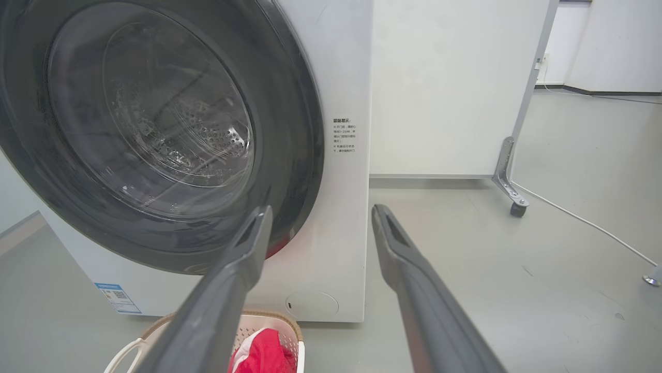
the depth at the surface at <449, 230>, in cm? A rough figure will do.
91 centimetres.
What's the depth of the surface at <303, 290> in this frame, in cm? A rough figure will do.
53 centimetres.
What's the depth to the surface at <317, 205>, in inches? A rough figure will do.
16 inches.
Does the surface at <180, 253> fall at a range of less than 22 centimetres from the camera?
No.
